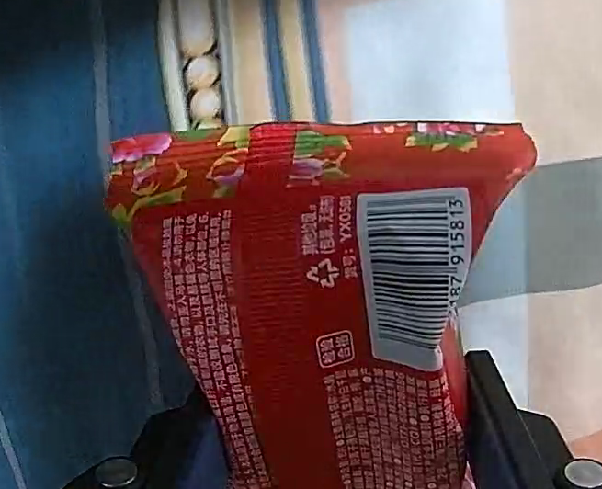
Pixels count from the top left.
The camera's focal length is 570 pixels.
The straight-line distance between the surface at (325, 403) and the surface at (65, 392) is 8.9 cm.
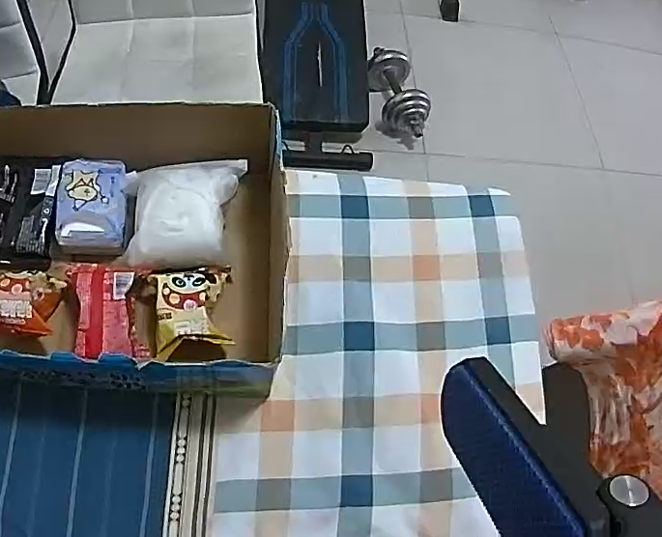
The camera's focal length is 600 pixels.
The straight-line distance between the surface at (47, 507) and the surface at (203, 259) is 27.0 cm.
